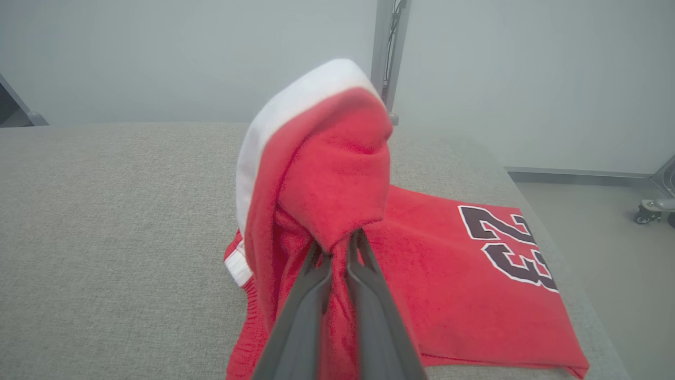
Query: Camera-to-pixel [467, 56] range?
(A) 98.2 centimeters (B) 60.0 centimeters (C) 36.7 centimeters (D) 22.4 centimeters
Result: B
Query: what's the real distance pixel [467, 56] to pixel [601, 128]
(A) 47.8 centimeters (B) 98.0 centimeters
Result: A
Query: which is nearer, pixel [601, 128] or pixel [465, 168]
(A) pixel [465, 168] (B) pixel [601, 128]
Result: A
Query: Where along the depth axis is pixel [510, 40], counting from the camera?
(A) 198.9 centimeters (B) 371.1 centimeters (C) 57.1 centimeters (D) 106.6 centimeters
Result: C
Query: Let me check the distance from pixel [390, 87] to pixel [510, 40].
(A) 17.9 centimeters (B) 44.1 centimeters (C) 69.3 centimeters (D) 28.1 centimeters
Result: D
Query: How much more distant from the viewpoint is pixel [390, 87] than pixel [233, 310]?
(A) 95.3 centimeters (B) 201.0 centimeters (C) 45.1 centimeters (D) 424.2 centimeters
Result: C
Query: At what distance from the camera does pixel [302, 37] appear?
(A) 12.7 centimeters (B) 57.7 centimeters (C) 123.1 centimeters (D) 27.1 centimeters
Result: B
